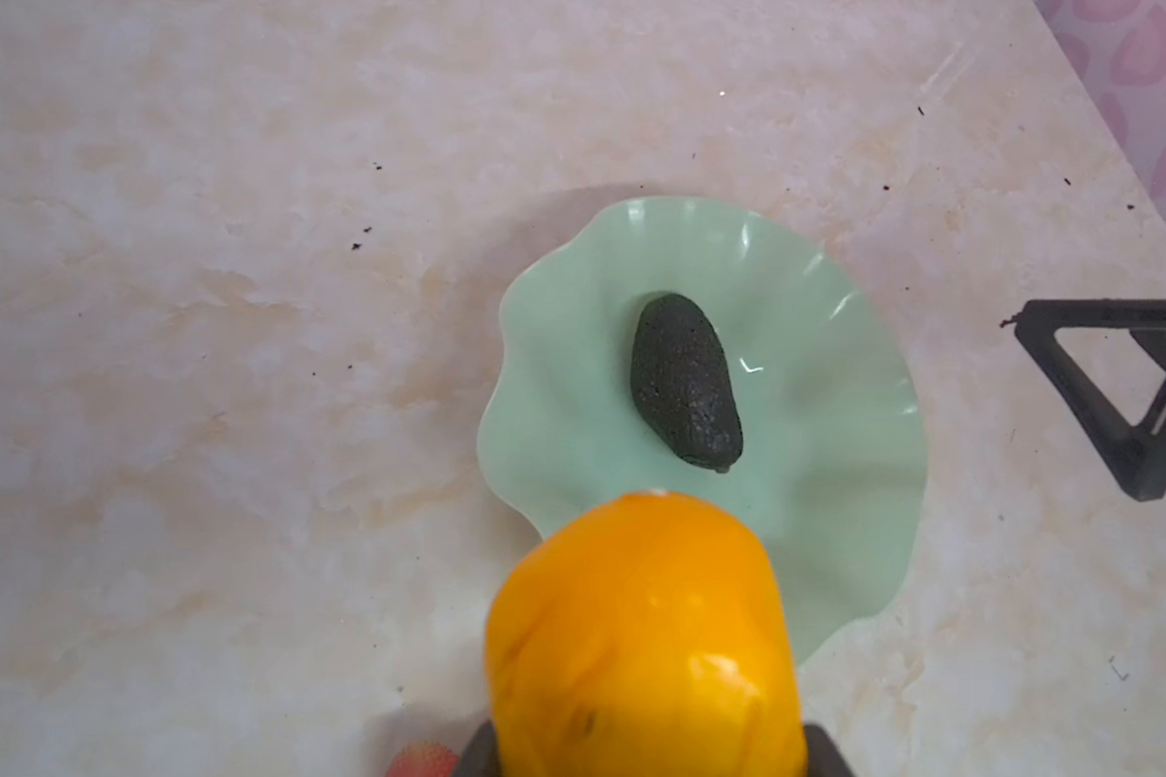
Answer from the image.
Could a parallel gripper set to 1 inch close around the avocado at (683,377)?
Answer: no
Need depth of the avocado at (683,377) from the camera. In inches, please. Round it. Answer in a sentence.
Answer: The distance from the camera to the avocado at (683,377) is 13 inches.
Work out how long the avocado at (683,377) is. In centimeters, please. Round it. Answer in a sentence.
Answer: End to end, the avocado at (683,377) spans about 9 centimeters.
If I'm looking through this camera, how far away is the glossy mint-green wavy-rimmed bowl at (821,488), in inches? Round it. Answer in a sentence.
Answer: The range from the camera to the glossy mint-green wavy-rimmed bowl at (821,488) is 14 inches.
